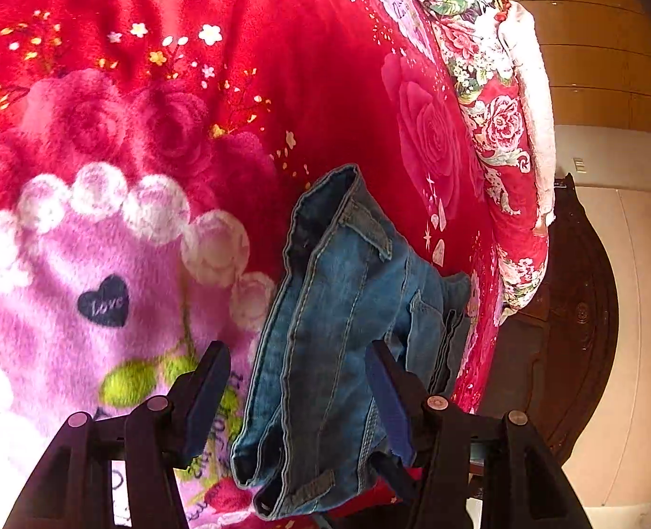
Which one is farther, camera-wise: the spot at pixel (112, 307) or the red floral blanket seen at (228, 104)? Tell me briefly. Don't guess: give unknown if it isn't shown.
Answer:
The red floral blanket seen at (228, 104), I'd say.
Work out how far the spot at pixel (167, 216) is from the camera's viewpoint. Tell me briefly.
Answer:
Somewhere near 0.097 metres.
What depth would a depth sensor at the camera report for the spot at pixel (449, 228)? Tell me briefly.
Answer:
Roughly 0.391 metres.
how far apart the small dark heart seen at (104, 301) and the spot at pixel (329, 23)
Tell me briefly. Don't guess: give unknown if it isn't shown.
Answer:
Estimated: 0.239 metres.
